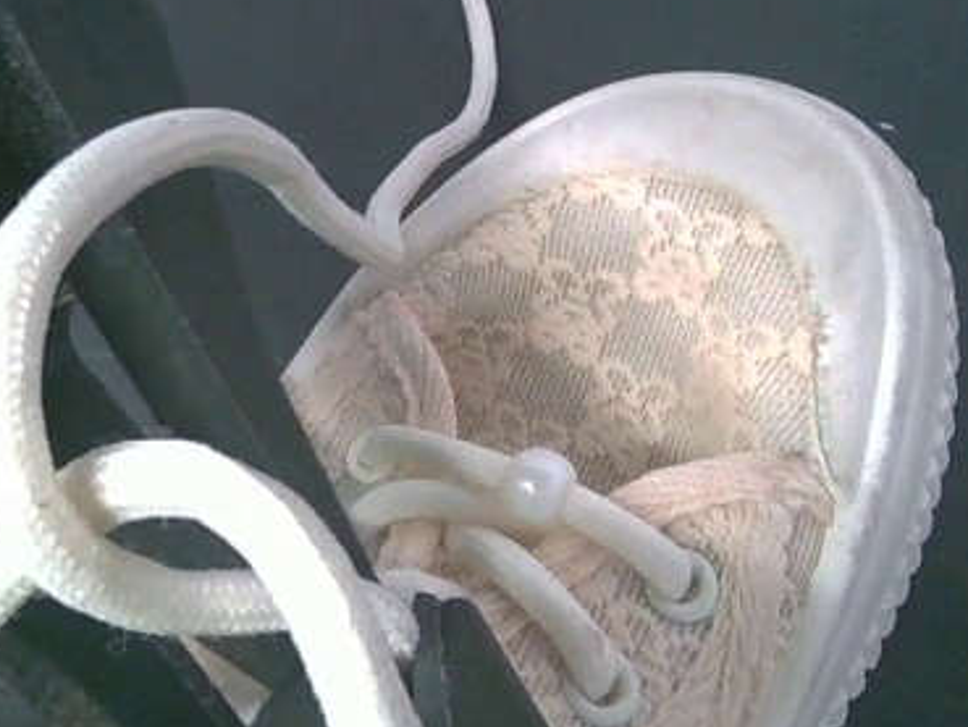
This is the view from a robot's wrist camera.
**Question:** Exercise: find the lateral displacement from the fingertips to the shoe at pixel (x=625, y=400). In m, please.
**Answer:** It comes to 0.034 meters right.

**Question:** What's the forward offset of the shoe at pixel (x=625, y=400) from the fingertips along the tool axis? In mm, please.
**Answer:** Something like 59 millimeters.

